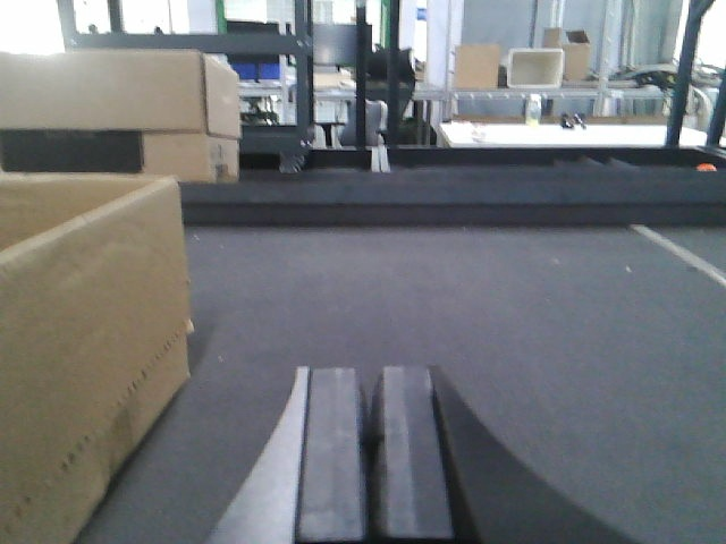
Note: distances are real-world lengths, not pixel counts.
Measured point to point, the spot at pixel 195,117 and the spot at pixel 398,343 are 58.3 cm apart.
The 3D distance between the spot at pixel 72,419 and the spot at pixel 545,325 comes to 48.3 cm.
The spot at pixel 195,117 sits 95.8 cm from the camera.
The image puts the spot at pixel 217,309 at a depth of 67.5 cm.
